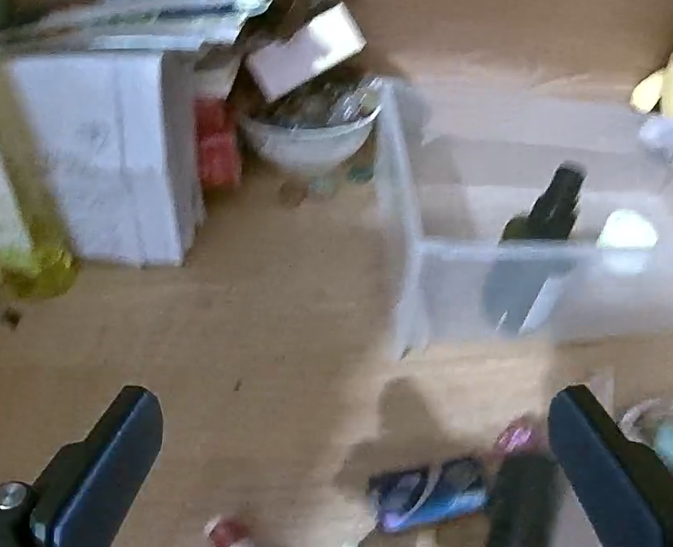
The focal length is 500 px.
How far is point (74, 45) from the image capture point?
212mm

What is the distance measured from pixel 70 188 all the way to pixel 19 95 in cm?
6.2

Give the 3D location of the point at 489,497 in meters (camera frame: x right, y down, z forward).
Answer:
(0.063, 0.095, 0.187)

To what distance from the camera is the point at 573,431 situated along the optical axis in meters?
0.097

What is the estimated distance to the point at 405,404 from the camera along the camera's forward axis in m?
0.230

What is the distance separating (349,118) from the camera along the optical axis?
314 millimetres

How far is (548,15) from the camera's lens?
1.180ft

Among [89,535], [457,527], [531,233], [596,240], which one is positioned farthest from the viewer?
[596,240]

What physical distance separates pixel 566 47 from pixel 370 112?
0.705ft

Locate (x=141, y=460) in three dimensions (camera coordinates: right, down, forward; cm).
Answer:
(-4.2, 4.1, 9.7)

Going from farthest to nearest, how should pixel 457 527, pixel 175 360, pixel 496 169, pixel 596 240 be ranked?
pixel 496 169 > pixel 596 240 > pixel 175 360 > pixel 457 527

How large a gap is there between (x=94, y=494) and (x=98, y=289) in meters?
0.225

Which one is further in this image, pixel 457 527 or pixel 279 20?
pixel 279 20

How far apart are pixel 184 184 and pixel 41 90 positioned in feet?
0.331

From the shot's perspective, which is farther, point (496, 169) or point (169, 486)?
point (496, 169)

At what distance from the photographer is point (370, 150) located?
36.7cm

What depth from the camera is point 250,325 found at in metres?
0.262

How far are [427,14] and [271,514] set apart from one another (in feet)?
1.185

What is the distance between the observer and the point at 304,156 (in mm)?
320

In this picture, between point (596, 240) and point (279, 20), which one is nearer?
point (279, 20)

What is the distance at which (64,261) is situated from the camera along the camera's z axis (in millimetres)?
272

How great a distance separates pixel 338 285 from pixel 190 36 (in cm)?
15.8

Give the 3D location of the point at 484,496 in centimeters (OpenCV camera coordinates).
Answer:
(6.1, 9.4, 18.9)
